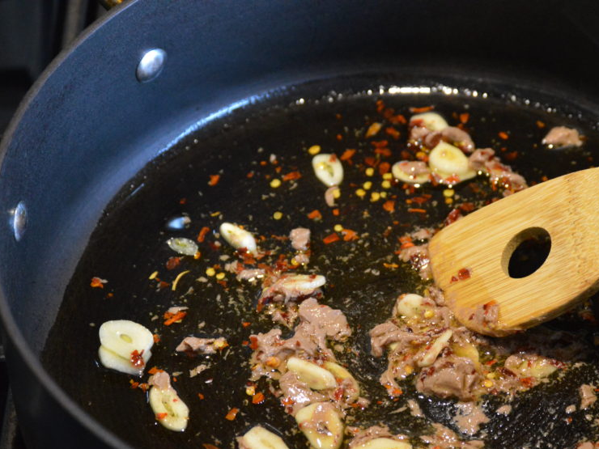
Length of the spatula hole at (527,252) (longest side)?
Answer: 0.020 meters
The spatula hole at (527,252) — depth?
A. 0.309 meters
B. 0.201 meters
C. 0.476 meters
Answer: C.
